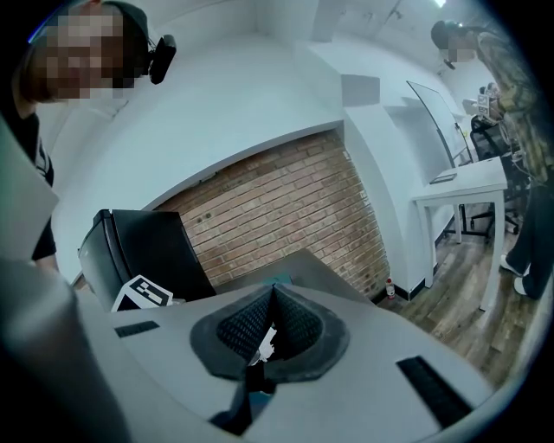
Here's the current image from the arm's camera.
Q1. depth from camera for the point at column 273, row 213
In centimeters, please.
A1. roughly 81.3 centimeters

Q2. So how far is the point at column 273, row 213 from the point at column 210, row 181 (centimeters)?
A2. roughly 46.8 centimeters

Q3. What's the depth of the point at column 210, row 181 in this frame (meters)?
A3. roughly 0.799 meters

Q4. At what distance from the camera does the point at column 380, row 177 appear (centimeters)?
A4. roughly 66.4 centimeters

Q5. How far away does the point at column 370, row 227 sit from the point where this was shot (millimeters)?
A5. roughly 839 millimeters

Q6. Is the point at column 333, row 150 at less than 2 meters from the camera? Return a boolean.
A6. true

